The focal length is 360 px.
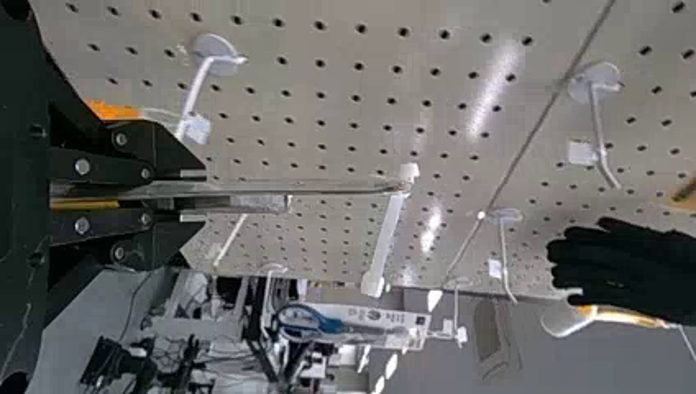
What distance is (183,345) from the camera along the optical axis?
2137mm

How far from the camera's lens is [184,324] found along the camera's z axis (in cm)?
220.1

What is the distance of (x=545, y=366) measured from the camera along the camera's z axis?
267.7cm

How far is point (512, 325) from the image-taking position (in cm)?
289.1

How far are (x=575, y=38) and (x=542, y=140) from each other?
9.4 centimetres

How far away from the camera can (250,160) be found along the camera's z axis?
35.6 centimetres

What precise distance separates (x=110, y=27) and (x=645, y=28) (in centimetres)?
37.0

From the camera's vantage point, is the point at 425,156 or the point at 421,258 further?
the point at 421,258

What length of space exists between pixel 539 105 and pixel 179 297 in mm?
2631

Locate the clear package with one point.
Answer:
(329, 189)

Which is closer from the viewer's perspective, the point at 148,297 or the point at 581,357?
the point at 148,297

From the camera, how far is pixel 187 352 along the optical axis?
2005 millimetres

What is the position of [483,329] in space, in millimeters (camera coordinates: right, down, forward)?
(1158, 1146, 3032)

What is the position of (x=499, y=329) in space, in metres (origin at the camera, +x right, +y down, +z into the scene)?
(1.233, 1.089, 2.878)

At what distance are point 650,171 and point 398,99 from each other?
0.256m

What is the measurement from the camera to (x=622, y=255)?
1.142ft

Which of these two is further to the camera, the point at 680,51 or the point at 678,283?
the point at 678,283

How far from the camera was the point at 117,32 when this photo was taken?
0.258m

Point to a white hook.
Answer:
(386, 238)
